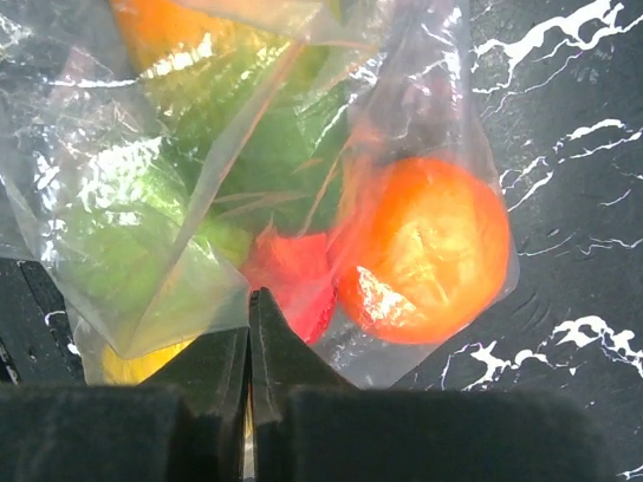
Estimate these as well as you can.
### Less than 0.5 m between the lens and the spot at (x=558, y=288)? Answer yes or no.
Yes

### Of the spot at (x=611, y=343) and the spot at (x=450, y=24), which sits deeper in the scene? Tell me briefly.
Probably the spot at (x=611, y=343).

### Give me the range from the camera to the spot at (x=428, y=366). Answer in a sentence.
The depth is 0.285 m.

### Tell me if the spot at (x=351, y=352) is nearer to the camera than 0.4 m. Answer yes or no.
Yes

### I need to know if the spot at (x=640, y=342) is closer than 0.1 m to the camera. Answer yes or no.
No

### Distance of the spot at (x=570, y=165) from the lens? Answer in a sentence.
That's 0.273 m.

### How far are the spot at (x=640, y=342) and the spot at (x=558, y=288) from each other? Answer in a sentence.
My estimate is 0.055 m.

